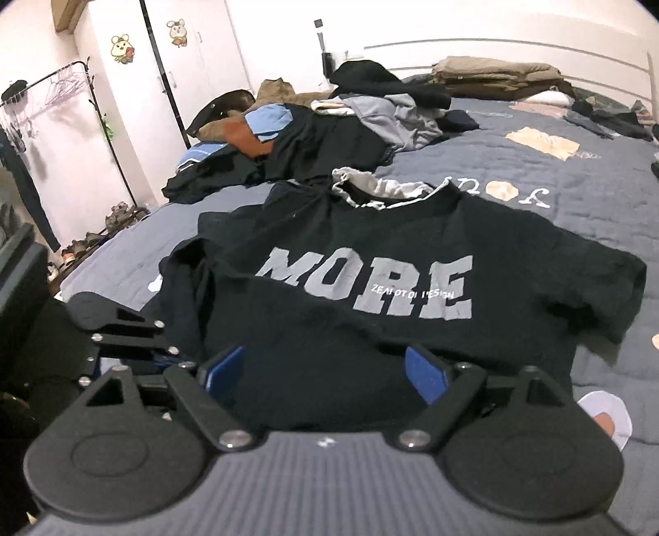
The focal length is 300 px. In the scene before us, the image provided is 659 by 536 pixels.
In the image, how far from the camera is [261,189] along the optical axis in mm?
640

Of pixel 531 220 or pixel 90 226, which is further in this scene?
pixel 90 226

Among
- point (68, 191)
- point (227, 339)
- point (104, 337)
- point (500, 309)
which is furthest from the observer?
point (68, 191)

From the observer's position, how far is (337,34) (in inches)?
61.80

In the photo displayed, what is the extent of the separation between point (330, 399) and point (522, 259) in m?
0.239

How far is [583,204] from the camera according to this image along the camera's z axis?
0.355 metres

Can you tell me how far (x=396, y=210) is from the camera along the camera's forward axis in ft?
1.340

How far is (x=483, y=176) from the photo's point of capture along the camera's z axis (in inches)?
18.96

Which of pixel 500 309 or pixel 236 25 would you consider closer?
pixel 500 309

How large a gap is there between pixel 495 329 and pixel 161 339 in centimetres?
27.6

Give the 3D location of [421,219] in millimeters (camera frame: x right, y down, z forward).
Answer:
(131, -77, 393)

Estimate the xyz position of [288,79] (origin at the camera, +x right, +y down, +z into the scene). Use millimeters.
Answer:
(-278, -1539, 2026)

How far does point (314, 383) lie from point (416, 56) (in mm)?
1848

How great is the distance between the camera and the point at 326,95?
1010 millimetres

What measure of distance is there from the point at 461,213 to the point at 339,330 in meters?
0.222

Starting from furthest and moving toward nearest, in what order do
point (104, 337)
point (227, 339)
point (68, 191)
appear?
point (68, 191) → point (227, 339) → point (104, 337)

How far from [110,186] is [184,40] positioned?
124.7cm

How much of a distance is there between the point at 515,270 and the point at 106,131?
2.485 m

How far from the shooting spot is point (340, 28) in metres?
1.527

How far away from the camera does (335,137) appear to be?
0.648 m

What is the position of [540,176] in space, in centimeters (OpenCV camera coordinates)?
(40.9, -18.9, 45.1)

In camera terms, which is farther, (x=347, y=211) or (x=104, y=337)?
(x=347, y=211)

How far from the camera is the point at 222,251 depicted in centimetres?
37.6
